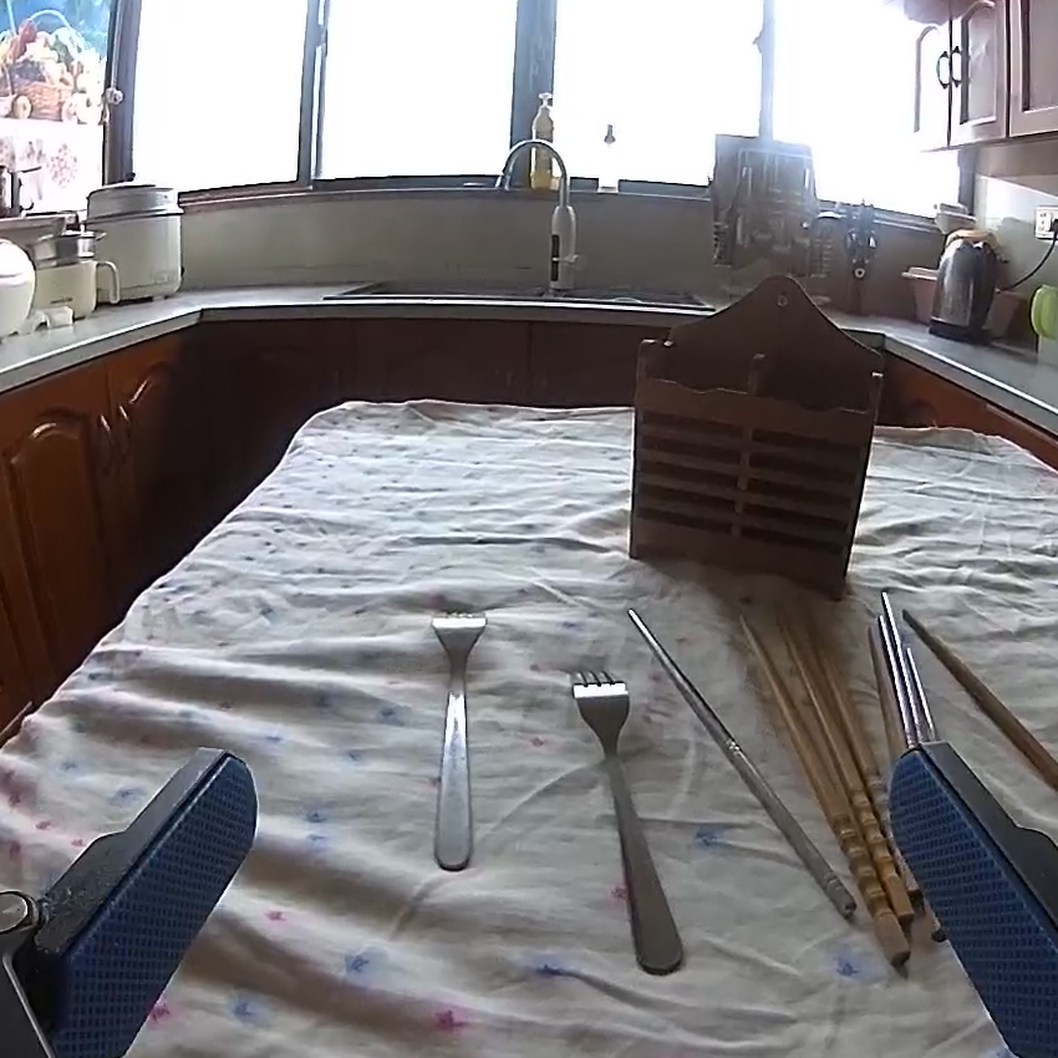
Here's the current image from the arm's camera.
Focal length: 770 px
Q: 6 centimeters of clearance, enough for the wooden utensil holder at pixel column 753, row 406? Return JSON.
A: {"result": false}
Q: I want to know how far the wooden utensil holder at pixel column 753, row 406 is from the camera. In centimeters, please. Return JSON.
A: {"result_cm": 43.8}
